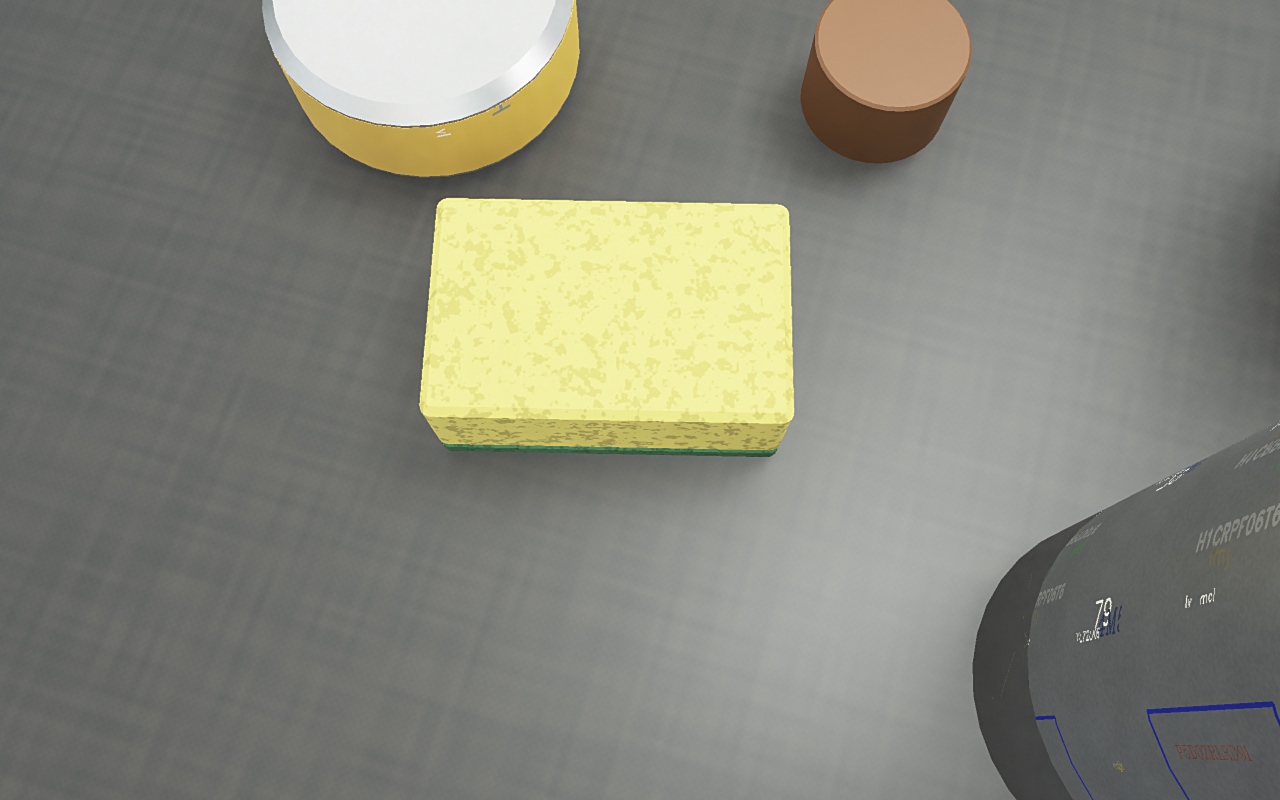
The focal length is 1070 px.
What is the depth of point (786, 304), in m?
0.261
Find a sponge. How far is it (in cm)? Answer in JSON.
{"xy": [609, 328], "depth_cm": 25.8}
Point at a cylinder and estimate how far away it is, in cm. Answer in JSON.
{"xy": [883, 75], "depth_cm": 28.7}
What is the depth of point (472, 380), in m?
0.254
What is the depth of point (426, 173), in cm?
30.2
